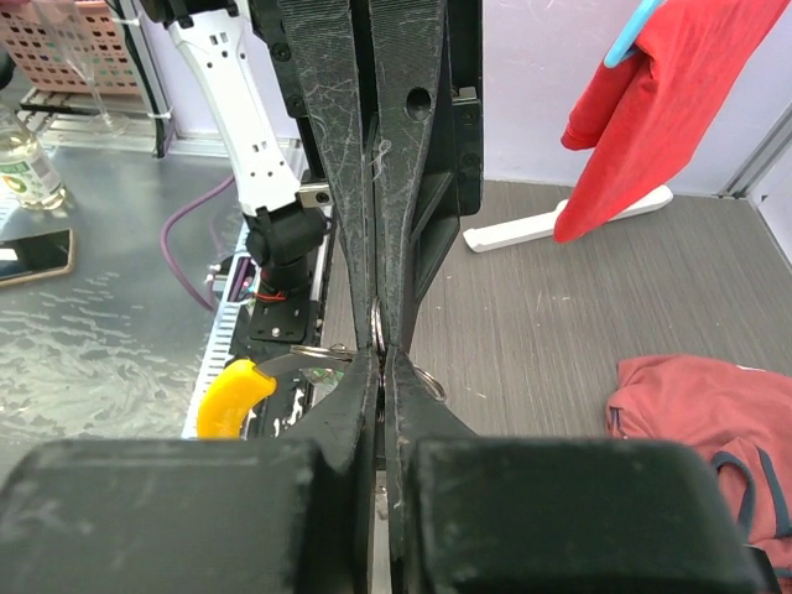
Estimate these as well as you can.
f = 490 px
Find the left/right offset of the yellow key at <240, 386> relative to the tips of the gripper.
Answer:
Measured left/right from the fingertips, the yellow key at <240, 386> sits 4.9 cm left.
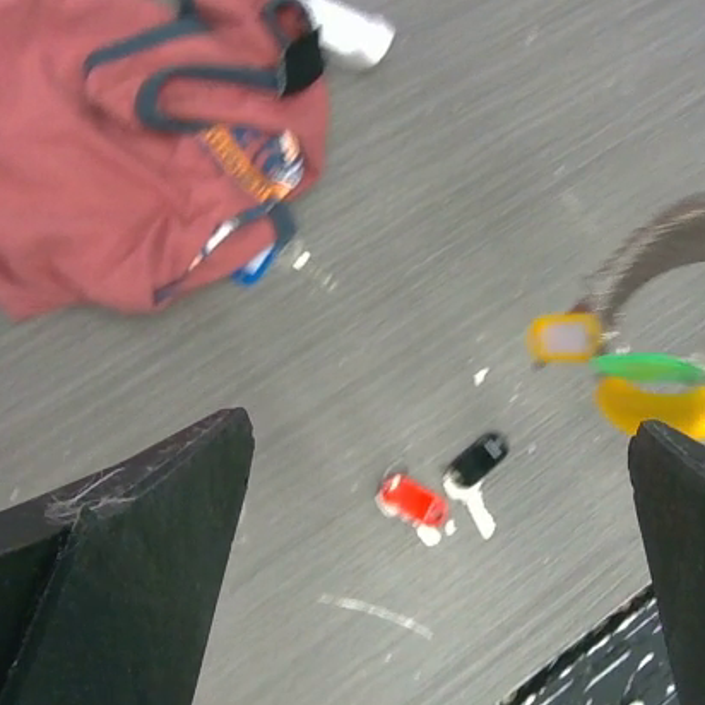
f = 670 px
Find the left/right offset of the red cloth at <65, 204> relative to the tips of the gripper.
Answer:
Measured left/right from the fingertips, the red cloth sits 23.5 cm left.
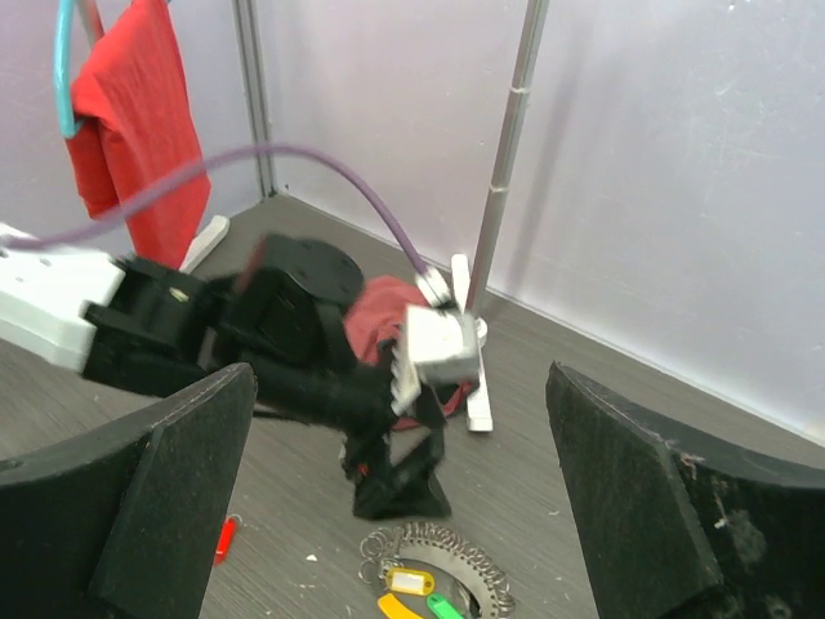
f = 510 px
Find the left/right offset of the green key relative to the tips of the gripper.
Answer:
Measured left/right from the fingertips, the green key sits 3.0 cm right.
